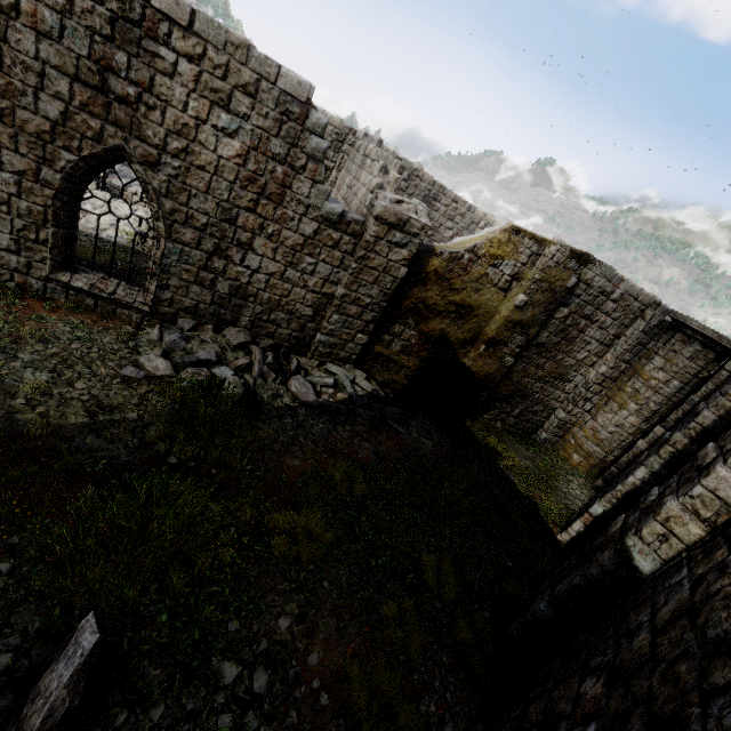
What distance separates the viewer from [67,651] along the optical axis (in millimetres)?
3383

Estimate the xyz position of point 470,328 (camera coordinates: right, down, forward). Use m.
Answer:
(3.12, -1.11, 10.92)

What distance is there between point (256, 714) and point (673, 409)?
14.1 meters

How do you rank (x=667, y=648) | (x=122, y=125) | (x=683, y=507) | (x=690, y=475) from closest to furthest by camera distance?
(x=667, y=648) → (x=683, y=507) → (x=690, y=475) → (x=122, y=125)

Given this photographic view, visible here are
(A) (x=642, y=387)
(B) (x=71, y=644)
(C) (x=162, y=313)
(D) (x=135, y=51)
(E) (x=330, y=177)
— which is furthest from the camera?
(E) (x=330, y=177)

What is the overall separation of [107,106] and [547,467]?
14.9 metres

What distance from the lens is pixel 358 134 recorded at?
15.7 meters

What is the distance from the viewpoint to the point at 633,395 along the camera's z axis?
12.3 meters

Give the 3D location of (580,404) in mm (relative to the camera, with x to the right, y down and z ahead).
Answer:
(7888, 1444, 13391)

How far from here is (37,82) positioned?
254 inches

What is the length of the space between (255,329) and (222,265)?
184cm

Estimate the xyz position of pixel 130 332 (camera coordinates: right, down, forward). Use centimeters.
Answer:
(-551, -76, 859)

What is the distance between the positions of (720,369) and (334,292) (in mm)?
11776

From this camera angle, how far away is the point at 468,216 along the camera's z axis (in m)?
18.9

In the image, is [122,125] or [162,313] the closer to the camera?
[122,125]

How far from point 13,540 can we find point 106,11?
8.21 meters

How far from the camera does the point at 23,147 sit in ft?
22.6

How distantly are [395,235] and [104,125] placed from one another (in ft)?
20.1

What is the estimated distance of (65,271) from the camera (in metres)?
8.28

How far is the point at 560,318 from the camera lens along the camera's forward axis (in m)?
11.4

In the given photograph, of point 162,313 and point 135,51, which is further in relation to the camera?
point 162,313

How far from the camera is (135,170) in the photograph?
745 cm

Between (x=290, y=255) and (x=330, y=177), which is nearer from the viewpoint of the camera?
(x=290, y=255)
